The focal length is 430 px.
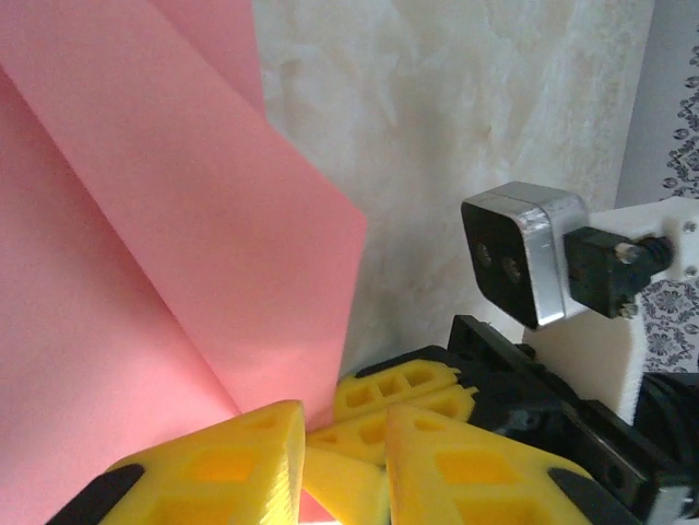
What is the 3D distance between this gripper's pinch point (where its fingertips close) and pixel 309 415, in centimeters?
5.5

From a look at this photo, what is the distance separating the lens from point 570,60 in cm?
30.0

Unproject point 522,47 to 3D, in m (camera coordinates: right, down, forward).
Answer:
(0.100, -0.121, 0.237)

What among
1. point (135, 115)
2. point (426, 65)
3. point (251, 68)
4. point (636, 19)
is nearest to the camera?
point (135, 115)

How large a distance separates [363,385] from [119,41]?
5.11 inches

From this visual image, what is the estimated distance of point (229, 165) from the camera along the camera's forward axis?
0.362ft

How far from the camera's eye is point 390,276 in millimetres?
183

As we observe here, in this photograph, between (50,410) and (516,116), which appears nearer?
(50,410)

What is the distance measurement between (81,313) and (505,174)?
22.9 cm

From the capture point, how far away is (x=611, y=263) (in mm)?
115

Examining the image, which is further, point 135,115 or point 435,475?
point 135,115

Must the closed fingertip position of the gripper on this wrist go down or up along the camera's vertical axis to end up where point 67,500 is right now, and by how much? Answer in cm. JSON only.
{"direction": "down", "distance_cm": 2.0}

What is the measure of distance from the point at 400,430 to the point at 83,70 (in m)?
0.092

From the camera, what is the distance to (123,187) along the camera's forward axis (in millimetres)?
94

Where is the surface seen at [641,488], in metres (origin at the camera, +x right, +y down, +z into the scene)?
(0.081, 0.060, 0.115)

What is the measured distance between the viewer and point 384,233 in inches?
6.84

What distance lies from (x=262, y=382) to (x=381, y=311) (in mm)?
66

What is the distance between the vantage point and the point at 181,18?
9.7cm

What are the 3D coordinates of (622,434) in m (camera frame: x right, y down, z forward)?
(0.083, 0.050, 0.125)

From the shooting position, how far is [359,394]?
16.2cm

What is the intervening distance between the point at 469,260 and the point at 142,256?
0.180m

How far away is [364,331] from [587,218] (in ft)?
0.296

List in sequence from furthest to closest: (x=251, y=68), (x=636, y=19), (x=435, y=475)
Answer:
(x=636, y=19)
(x=251, y=68)
(x=435, y=475)

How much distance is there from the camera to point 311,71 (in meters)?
0.129

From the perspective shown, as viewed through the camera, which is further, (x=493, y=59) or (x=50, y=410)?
(x=493, y=59)

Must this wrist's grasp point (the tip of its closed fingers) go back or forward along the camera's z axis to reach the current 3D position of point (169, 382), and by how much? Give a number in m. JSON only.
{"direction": "forward", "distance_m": 0.020}

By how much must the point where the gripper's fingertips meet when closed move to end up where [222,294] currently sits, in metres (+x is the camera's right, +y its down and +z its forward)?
(-0.034, -0.026, 0.024)
